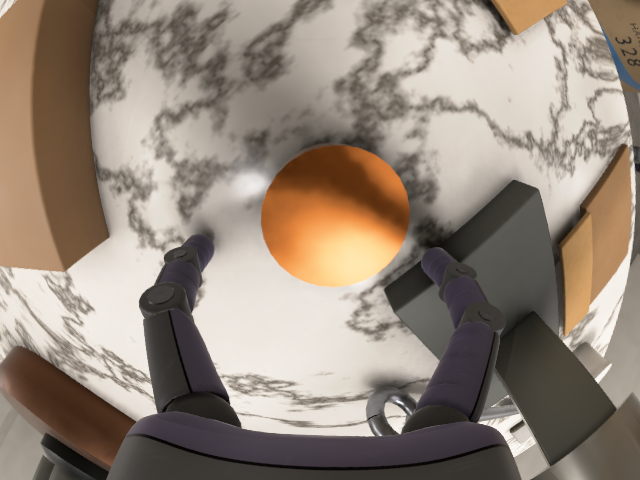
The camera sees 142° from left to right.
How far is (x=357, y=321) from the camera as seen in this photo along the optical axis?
0.574 feet

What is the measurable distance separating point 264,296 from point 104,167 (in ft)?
0.448

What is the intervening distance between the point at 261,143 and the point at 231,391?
217 mm

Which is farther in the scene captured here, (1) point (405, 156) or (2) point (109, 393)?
(2) point (109, 393)

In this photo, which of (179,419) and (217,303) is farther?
(217,303)

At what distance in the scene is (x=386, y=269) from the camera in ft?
0.520

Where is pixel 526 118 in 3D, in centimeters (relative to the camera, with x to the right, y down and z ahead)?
(13.9, -8.2, 12.0)

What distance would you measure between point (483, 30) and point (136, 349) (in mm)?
364

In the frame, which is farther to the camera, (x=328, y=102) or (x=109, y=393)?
(x=109, y=393)

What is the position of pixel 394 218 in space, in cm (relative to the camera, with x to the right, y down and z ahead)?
(3.5, -1.0, 11.8)

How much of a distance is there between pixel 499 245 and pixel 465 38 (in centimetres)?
12.6

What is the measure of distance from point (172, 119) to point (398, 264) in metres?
0.159

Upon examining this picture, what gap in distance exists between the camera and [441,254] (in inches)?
4.93

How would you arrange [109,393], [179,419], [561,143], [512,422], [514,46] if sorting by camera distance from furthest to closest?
[512,422]
[109,393]
[561,143]
[514,46]
[179,419]

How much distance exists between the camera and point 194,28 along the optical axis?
0.093 metres

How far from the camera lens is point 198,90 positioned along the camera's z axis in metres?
0.108

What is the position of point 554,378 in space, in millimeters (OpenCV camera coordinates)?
(162, 95, 106)

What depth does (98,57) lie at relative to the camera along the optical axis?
88 mm

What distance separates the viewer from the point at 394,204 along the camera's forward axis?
11.5cm

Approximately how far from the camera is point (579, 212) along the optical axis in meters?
0.152

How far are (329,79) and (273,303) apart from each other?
13.7cm

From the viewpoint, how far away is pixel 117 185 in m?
0.124

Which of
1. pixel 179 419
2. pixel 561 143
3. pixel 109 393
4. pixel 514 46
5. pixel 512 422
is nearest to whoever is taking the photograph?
pixel 179 419
